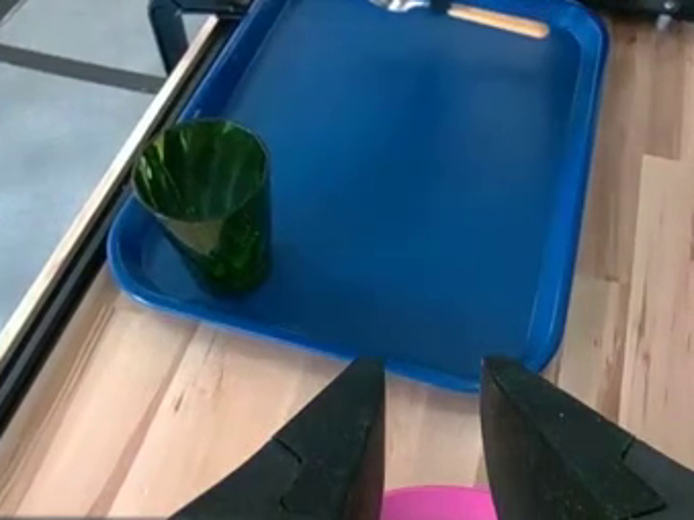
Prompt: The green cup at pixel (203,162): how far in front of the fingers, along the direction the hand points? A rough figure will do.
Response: 15 inches.

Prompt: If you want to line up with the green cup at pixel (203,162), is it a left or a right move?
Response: Left.

